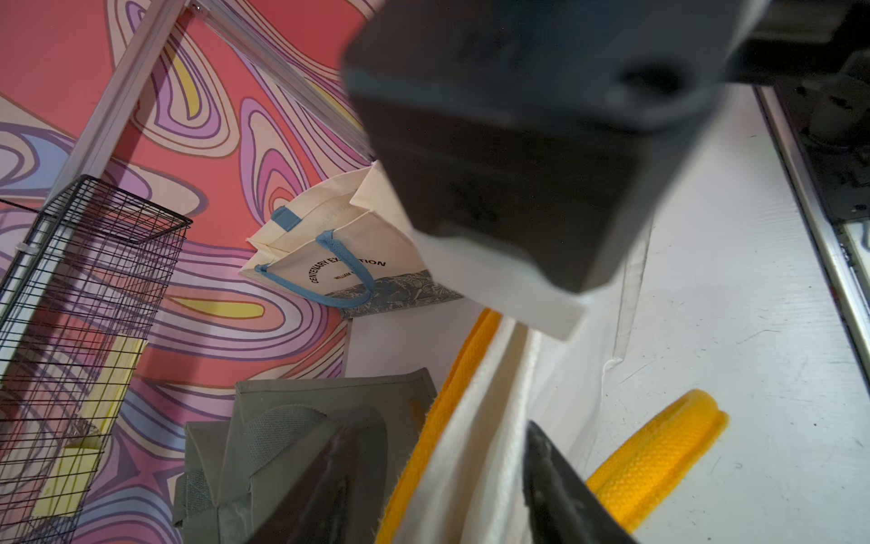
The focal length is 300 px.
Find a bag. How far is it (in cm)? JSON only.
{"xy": [336, 252], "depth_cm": 40.8}
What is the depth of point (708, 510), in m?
0.306
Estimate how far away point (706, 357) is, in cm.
34.0
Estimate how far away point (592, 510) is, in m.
0.060
